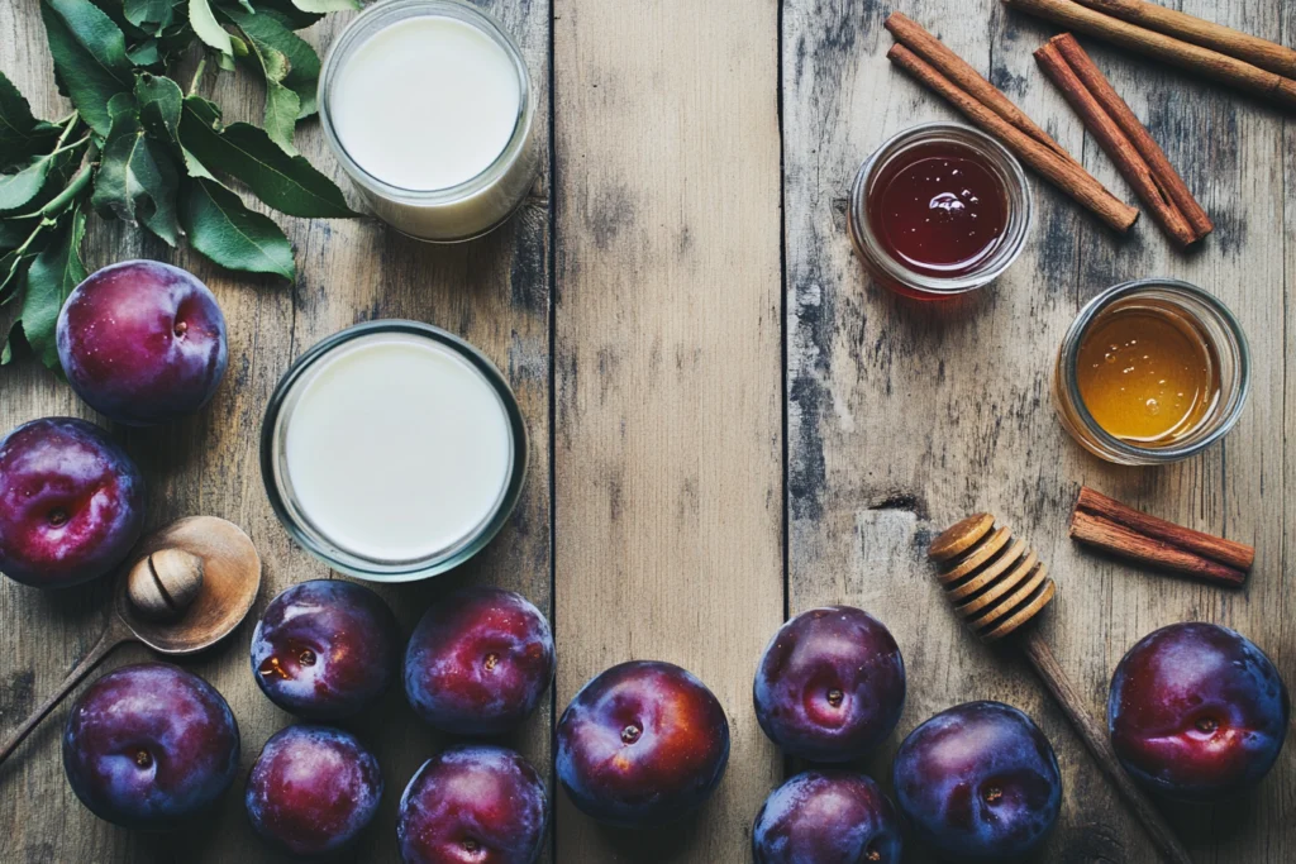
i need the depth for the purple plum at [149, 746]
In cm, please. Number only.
48.4
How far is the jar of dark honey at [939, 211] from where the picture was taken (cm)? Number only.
51.3
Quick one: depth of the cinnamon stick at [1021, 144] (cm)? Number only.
52.1
